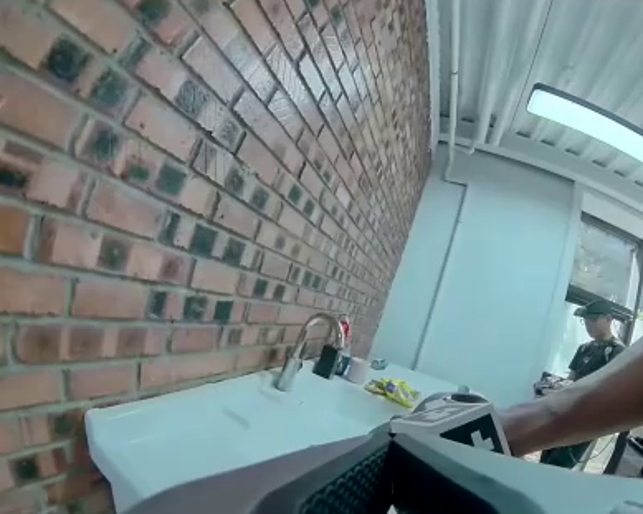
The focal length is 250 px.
the point at x=326, y=205 camera distance (m) ... 0.79
the point at x=501, y=99 camera distance (m) ... 1.39
the point at x=567, y=253 camera distance (m) ... 1.43
the point at x=261, y=223 camera distance (m) ... 0.57
the point at x=491, y=356 camera distance (m) ... 1.51
